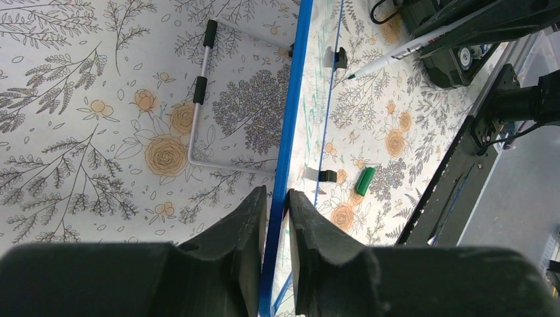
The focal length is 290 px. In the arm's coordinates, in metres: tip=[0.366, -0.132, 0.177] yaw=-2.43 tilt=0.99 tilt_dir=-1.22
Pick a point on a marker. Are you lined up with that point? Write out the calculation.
Marker: pixel (420, 42)
Spot straight below the gripper: (204, 183)
Error right in the picture ≈ 0.136 m
Error up in the picture ≈ 0.118 m
Picture right, in the arm's axes = (cos(yaw), sin(yaw)) = (cos(-2.43), sin(-2.43)) = (-0.757, -0.653)
Picture up, in the arm's axes = (-sin(yaw), cos(yaw)) = (0.653, -0.757)
Move = error right × picture right + error up × picture up = 0.136 × (-0.757, -0.653) + 0.118 × (0.653, -0.757) = (-0.026, -0.178) m
New position = tip + move = (0.366, -0.132) + (-0.026, -0.178) = (0.340, -0.310) m
Length of the move = √((-0.026)² + (-0.178)²) = 0.180 m
Lined up (within 0.02 m)? 0.180 ≥ 0.02, so no
